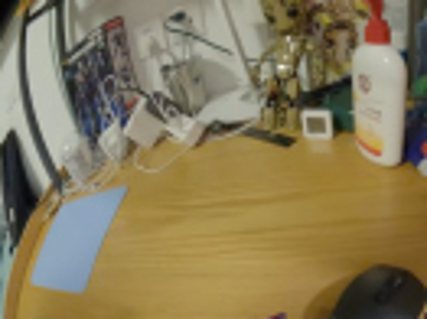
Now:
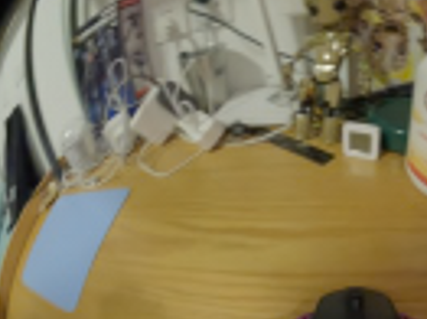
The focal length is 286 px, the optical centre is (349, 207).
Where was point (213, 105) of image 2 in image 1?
[194, 109]
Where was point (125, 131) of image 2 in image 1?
[119, 139]
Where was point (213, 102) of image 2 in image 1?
[194, 106]
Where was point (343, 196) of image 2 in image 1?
[303, 170]
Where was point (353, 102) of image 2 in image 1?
[313, 93]
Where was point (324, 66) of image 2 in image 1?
[283, 66]
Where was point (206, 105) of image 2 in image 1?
[188, 109]
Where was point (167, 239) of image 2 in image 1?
[163, 219]
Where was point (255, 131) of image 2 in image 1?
[231, 127]
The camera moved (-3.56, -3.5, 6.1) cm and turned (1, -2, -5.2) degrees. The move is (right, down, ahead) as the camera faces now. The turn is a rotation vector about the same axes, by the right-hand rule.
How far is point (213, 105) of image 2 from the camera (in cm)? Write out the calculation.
Match in image 1: (194, 109)
Lens distortion: too large to triangulate
Depth by eye ≈ 42.9 cm
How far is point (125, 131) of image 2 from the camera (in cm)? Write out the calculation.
Match in image 1: (119, 139)
Lens distortion: too large to triangulate
Depth by eye ≈ 37.8 cm
